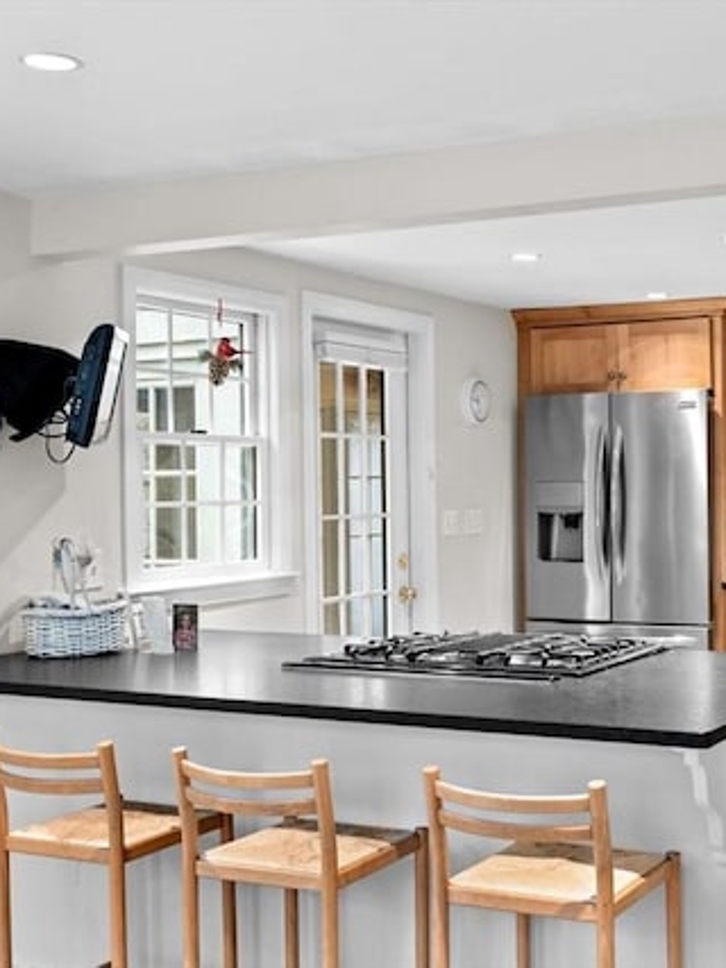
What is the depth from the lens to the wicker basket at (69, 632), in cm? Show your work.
Opposite edges: (22, 629), (130, 623)
Real size across the line of sight ≈ 30.5 cm
Size in pixels = √((130 − 22)² + (629 − 623)²) = 108 px
Focal length ≈ 1370 px
Distance from the camera = focal length × real size / size in pixels = 1370 × 30.5 / 108 = 386.9 cm
